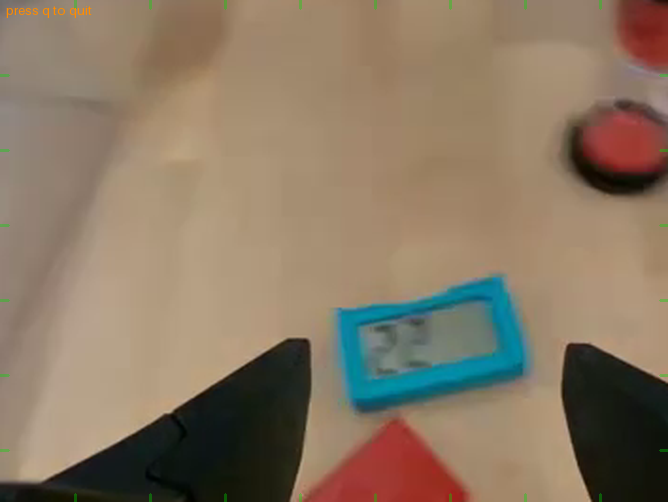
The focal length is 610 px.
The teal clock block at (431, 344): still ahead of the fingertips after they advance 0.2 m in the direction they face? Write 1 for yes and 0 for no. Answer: 0
